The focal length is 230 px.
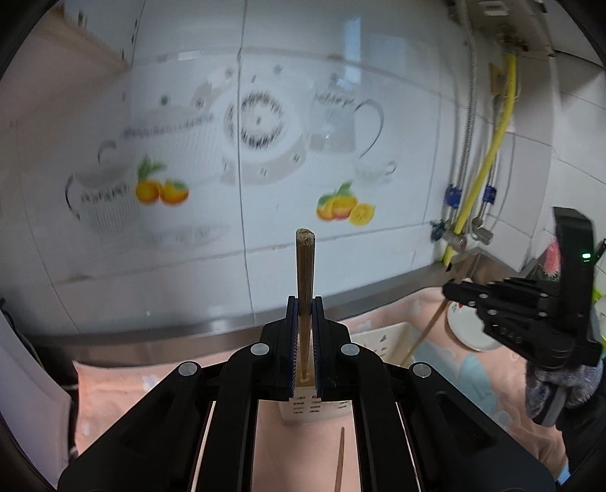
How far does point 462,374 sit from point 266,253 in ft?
1.464

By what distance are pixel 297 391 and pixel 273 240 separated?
0.191m

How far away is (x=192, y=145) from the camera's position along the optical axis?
21.4cm

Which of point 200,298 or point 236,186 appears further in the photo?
point 200,298

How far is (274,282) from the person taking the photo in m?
0.341

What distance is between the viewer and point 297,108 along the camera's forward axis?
23.8cm

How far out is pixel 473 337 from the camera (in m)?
0.407

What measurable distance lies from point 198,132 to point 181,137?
0.019 meters

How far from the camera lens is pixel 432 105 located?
0.299m

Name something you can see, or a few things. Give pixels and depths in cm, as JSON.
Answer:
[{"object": "cream utensil holder", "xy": [314, 407], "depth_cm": 25.0}, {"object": "brown chopstick", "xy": [305, 273], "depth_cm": 9.9}]

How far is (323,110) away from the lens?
250mm

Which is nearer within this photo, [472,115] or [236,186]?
[236,186]

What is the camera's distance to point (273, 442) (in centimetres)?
24.9

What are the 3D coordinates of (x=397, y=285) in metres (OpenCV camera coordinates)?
(0.180, 0.081, 0.427)

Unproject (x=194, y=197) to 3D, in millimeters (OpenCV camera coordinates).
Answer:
(-127, -54, 242)

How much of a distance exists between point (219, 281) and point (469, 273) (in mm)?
670

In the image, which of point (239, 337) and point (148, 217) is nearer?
point (148, 217)

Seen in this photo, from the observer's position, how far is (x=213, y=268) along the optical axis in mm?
292
